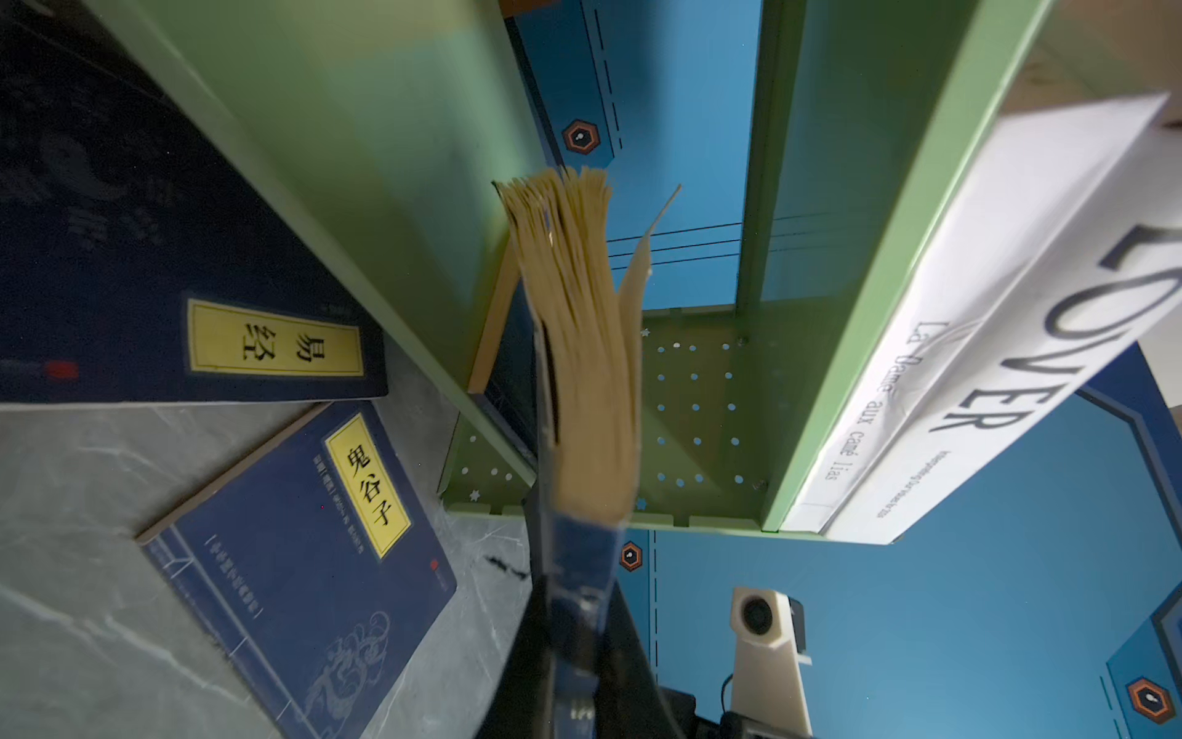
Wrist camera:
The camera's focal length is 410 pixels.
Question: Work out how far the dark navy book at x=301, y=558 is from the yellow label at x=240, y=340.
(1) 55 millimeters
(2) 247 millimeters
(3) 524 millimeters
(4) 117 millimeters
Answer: 4

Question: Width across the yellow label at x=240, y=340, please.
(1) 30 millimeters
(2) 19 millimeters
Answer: 1

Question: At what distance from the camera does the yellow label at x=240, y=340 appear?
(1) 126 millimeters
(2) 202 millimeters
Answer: 2

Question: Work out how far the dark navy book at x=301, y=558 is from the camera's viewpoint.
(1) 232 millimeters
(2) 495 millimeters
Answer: 1

